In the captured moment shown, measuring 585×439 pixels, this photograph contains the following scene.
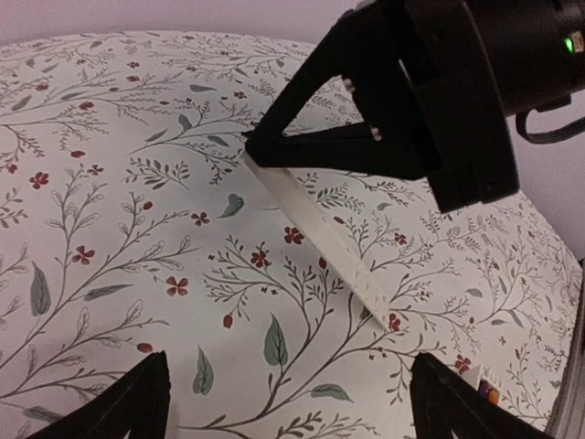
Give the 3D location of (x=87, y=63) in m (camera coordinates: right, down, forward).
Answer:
(-0.246, -0.184, 0.294)

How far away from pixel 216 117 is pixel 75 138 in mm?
138

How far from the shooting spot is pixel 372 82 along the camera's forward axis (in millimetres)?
91

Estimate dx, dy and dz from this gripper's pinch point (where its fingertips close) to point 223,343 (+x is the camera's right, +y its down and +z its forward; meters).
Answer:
(-0.037, 0.019, 0.065)

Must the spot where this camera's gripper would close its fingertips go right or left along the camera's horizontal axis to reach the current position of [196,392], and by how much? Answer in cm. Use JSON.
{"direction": "left", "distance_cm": 4.8}

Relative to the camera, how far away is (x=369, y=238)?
0.836 ft

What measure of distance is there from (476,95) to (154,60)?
0.39 m

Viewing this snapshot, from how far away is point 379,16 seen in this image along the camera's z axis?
7.6cm

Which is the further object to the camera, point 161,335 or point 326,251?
point 326,251

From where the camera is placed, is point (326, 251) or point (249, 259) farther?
point (249, 259)

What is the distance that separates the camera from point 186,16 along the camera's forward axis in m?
0.44

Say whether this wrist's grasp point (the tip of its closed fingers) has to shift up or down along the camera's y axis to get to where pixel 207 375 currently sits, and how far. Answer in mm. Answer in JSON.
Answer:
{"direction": "down", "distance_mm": 31}

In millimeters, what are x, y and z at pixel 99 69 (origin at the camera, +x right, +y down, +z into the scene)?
(-224, -171, 292)

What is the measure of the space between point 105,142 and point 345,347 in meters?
0.24

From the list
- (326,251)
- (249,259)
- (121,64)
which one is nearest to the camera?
(326,251)

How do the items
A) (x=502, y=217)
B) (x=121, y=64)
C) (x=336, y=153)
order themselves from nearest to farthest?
(x=336, y=153) → (x=121, y=64) → (x=502, y=217)

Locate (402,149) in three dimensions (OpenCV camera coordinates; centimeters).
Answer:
(3.9, -2.3, 10.3)

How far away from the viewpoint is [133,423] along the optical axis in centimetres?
7.1

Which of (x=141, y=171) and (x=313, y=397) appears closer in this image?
(x=313, y=397)

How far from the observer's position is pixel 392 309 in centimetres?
21.2

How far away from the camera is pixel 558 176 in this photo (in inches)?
19.05

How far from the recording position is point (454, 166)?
7.9 cm

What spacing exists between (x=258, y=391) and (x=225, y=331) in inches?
1.51

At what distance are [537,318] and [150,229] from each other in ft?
1.30

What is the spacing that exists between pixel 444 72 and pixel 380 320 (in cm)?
17.4

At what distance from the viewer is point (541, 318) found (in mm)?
270

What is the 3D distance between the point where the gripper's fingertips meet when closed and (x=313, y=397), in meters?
0.08
